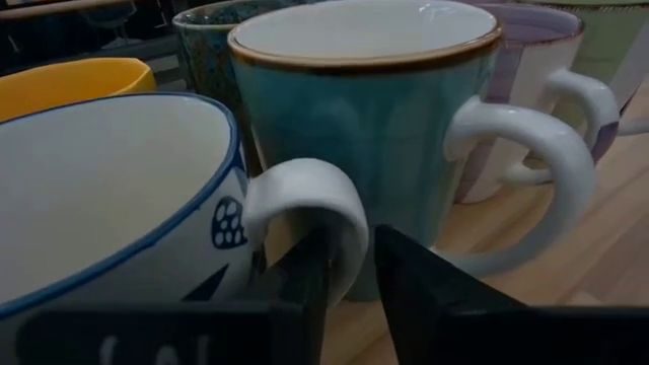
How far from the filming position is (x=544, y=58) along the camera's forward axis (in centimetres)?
14.1

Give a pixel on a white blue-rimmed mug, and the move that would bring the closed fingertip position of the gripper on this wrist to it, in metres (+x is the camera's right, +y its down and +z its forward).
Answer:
[112,203], offset (-0.099, -0.012, 0.026)

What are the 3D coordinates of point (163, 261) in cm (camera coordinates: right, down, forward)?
(-3.4, 1.6, 6.8)

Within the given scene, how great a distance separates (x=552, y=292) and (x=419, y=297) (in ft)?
0.62

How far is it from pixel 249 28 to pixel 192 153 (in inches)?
2.01

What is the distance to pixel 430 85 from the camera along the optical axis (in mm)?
87

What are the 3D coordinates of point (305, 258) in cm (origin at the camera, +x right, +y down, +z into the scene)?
(-0.5, 1.7, 7.9)

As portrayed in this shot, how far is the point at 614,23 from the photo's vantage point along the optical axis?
17.1cm

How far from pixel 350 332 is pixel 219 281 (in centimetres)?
8.9

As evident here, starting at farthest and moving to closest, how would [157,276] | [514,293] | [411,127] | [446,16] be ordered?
[514,293]
[446,16]
[411,127]
[157,276]

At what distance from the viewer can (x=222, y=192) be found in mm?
80

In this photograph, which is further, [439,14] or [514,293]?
[514,293]

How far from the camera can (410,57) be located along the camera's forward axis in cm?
8.2

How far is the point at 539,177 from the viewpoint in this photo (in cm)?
17.1

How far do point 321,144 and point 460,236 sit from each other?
4.89 inches

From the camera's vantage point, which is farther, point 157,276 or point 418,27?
point 418,27

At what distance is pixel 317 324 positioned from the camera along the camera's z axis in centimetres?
7.6

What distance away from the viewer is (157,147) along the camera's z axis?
0.13 meters
